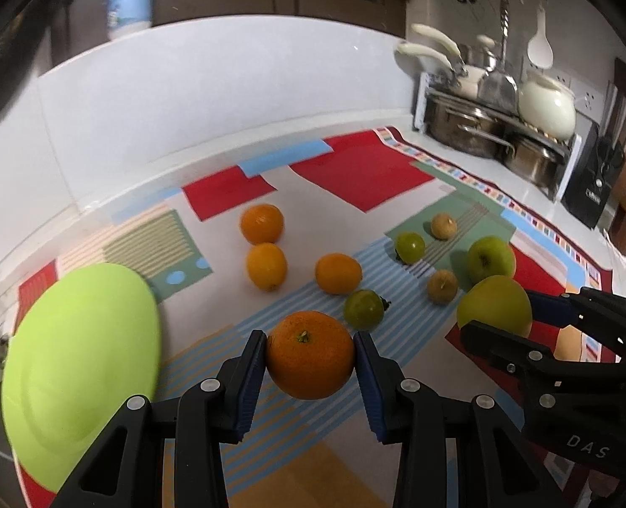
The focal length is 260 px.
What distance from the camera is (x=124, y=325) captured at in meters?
0.154

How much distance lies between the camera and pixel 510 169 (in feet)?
1.498

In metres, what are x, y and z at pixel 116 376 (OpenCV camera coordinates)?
(-0.139, 0.084, 0.127)

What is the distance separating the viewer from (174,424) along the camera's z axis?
0.057m

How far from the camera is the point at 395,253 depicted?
0.232 m

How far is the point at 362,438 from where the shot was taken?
4.59 inches

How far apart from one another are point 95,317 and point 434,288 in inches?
11.13

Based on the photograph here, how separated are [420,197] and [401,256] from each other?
141 mm

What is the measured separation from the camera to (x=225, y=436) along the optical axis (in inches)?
2.32

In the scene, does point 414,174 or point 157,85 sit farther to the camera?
point 414,174

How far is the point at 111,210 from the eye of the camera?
255mm

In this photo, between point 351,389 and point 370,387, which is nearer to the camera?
point 370,387

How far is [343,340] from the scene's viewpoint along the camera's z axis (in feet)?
0.344

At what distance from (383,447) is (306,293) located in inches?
4.90

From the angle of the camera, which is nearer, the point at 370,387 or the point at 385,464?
the point at 370,387

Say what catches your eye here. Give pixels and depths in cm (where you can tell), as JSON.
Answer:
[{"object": "patterned mat", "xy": [355, 179], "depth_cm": 33.6}, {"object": "black knife block", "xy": [595, 188]}, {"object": "white kettle", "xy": [547, 108]}, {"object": "white tiled wall", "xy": [229, 108], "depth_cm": 30.7}, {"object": "lime-green plate", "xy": [81, 364]}]

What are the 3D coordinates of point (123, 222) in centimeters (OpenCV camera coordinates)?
(-23.4, -4.4, 25.7)

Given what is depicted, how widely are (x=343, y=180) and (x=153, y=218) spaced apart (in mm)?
245
